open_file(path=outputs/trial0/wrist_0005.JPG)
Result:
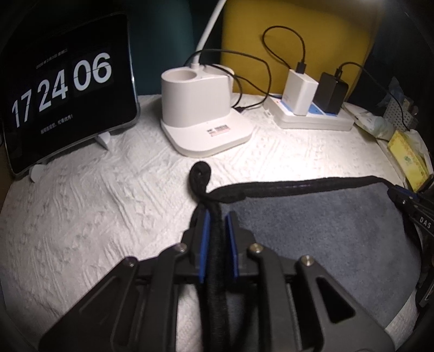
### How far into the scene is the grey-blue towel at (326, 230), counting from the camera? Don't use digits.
twelve centimetres

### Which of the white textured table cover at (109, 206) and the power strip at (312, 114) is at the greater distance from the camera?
the power strip

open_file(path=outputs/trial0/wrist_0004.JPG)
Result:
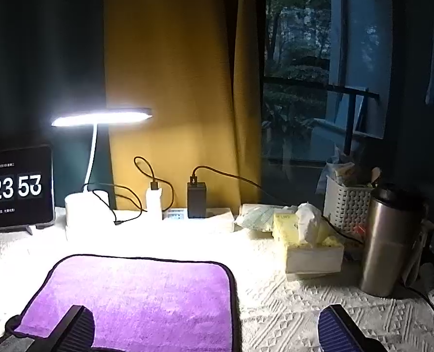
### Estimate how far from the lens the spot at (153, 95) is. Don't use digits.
fifty-eight centimetres

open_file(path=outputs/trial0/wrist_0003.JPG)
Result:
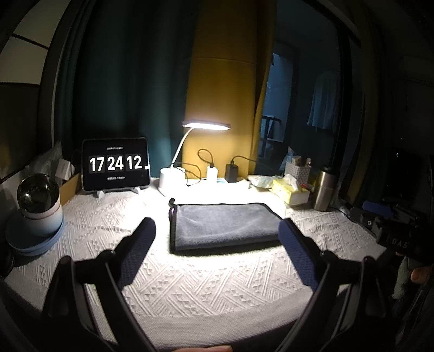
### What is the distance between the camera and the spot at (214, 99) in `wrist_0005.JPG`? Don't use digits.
eighteen centimetres

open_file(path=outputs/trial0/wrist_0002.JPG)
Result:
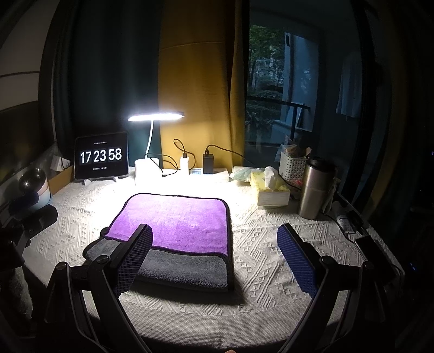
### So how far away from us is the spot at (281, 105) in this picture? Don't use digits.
two hundred twelve centimetres

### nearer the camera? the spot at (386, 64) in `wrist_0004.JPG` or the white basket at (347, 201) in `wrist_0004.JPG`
the white basket at (347, 201) in `wrist_0004.JPG`

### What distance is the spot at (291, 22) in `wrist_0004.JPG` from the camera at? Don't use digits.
two hundred thirty-two centimetres

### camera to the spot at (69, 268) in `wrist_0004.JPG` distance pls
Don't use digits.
forty-five centimetres

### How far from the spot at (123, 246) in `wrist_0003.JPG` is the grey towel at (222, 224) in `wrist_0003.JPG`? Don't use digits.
thirty-six centimetres

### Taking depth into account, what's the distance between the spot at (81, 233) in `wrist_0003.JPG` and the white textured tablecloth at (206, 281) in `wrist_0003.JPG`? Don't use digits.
thirty-one centimetres

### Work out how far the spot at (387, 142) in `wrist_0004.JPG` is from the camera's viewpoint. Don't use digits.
two hundred fourteen centimetres

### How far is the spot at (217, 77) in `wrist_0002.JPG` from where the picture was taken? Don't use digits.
forty-eight centimetres

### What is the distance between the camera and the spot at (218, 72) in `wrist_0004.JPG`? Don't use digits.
fifty-five centimetres

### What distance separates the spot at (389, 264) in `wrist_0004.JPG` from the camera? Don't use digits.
thirty-eight centimetres

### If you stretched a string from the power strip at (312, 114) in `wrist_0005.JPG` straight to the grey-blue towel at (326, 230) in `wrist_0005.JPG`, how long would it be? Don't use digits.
nineteen centimetres

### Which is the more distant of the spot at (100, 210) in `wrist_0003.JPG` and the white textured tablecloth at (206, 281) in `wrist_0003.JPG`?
the spot at (100, 210) in `wrist_0003.JPG`

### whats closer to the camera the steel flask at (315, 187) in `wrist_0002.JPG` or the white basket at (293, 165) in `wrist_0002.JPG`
the steel flask

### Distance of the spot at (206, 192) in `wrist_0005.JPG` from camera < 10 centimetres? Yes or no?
no

